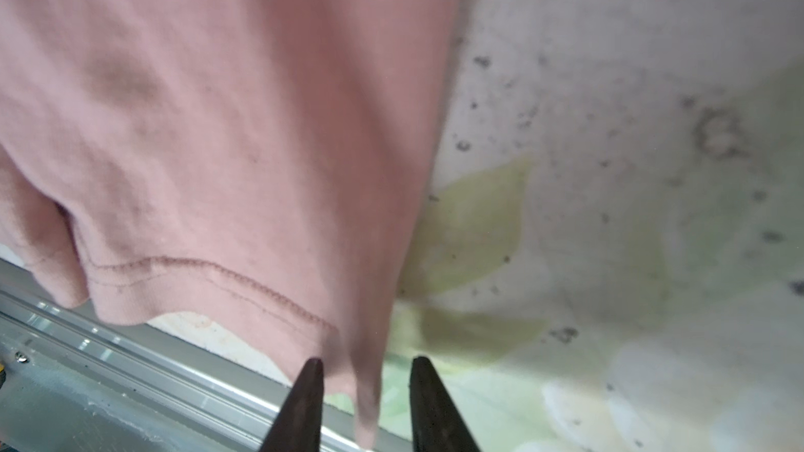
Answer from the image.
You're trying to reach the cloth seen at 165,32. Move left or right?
left

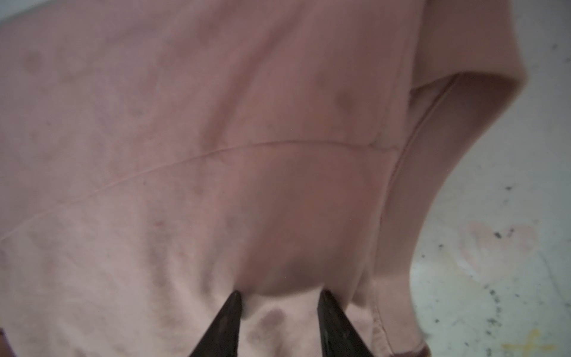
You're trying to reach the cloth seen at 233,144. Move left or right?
left

